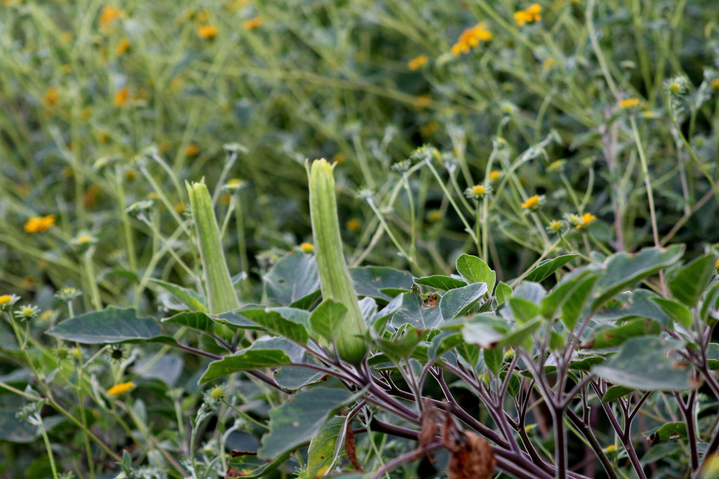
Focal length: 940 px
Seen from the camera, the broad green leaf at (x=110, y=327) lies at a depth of 49.3 cm.
